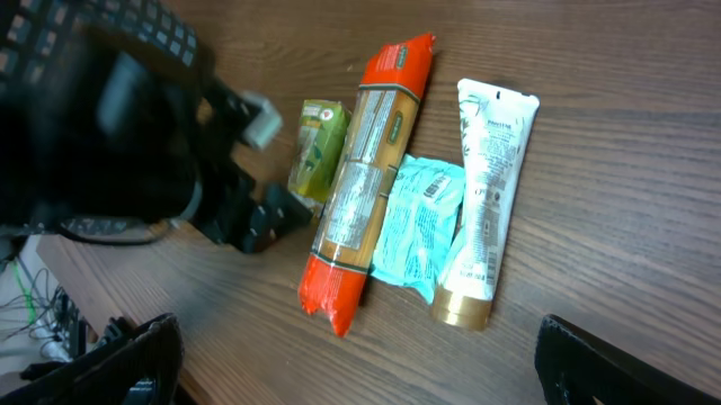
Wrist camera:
length (the gold cap) (millimetres):
42
width of the gold cap in scene (millimetres):
25
estimated depth of the white tube (millimetres):
321
straight-line distance the gold cap at [459, 309] to the teal packet at [429, 186] (millimetres):
112
